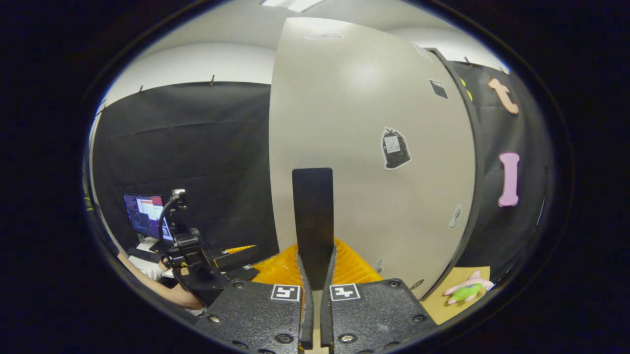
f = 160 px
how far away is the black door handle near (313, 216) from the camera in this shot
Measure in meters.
0.120 m
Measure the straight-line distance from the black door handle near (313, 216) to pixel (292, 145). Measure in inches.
3.6 in
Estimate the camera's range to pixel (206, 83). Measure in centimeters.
59.3 cm
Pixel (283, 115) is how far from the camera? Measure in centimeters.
16.3 cm
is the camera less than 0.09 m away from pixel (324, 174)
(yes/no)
no
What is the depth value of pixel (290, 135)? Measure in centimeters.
16.5 cm
